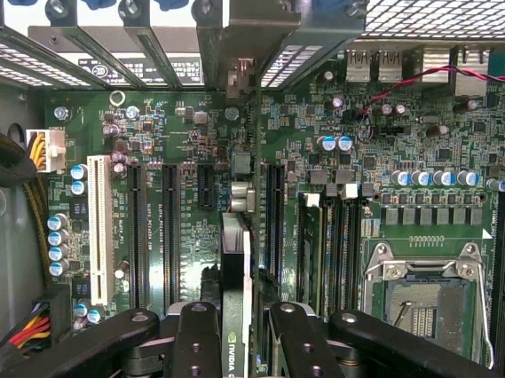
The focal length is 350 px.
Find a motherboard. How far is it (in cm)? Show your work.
Location: (367, 208)
Opposite edges: (51, 231), (497, 219)
Apparent size = sqrt((497 - 51)^2 + (231 - 219)^2) = 446 px
True size: about 27.1 cm
Depth = focal length * true size / apparent size = 350 * 27.1 / 446 = 21.3 cm
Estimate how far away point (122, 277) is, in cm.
20.9
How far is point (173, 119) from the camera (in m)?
0.207
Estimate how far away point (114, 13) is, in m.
0.097
